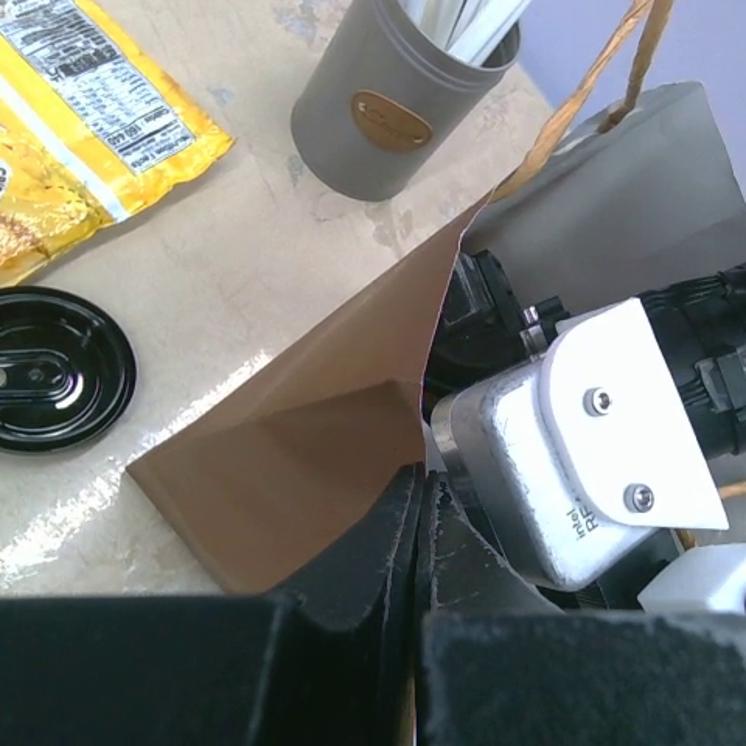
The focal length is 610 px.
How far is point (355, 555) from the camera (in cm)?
8.9
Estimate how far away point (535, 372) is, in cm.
12.8
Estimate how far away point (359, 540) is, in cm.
9.6
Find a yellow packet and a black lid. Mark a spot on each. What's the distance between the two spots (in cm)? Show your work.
Yellow packet: pixel (72, 132), depth ≈ 34.7 cm
Black lid: pixel (45, 369), depth ≈ 31.9 cm
Gap in the image plane ≈ 13.8 cm
Depth gap = 34.7 - 31.9 = 2.8 cm
Distance = √(gap in the image plane² + depth gap²) = √(13.8² + 2.8²) = 14.1 cm
